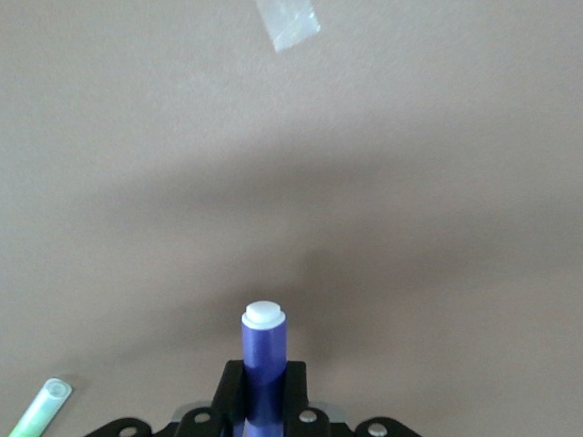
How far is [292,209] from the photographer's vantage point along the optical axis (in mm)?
222

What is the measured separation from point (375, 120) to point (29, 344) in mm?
237

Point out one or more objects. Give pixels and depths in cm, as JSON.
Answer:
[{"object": "purple pen", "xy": [263, 367], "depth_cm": 14.2}, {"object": "green pen", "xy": [30, 429], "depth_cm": 24.7}]

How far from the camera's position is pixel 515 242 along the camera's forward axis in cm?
22.6

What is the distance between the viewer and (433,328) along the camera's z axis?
23.9 centimetres

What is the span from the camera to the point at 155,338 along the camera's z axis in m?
0.24

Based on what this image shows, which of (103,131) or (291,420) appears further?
(103,131)

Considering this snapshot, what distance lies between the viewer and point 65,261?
0.23 metres

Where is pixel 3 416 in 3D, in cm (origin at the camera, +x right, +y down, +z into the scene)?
(-18.0, 12.4, 25.3)

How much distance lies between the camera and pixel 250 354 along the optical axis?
14.3 centimetres

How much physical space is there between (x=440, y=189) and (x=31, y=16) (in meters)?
0.22

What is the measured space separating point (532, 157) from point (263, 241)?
148mm

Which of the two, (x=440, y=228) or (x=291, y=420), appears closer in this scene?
(x=291, y=420)

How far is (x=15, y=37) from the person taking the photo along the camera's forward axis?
20.1 cm

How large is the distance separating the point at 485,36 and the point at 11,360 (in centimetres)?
31.8

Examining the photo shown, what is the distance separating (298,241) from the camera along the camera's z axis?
22.6cm

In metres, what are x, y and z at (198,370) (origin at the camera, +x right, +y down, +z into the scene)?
(-0.056, 0.092, 0.246)

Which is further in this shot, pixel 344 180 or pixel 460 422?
pixel 460 422
